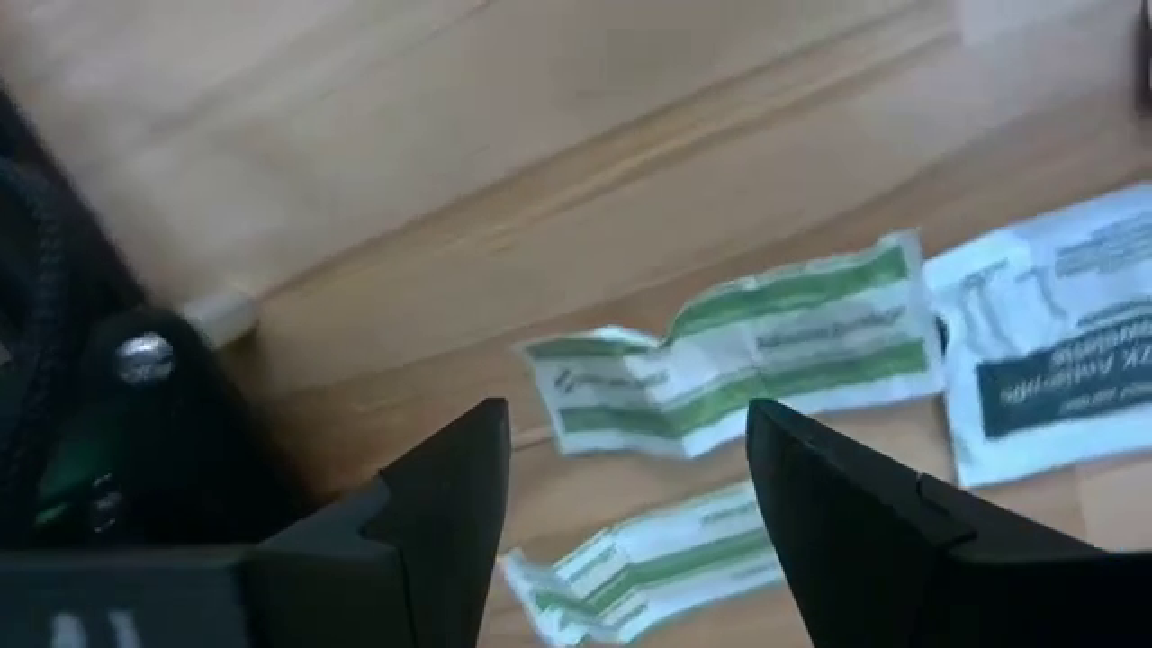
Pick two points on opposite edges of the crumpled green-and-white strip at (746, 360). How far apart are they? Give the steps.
Physical span ~ 8.1 cm
Edges: (549, 418), (928, 308)
Span in the image = sqrt((928 - 549)**2 + (418 - 308)**2) = 395 px
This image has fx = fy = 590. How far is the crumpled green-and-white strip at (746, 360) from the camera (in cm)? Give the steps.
Depth = focal length * physical span / span in the image = 590 * 8.1 / 395 = 12.1 cm
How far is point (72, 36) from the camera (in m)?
0.109
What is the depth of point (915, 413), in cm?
12.5
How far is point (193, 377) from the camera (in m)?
0.109
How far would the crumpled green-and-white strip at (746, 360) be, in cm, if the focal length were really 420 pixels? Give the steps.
Depth = focal length * physical span / span in the image = 420 * 8.1 / 395 = 8.6 cm
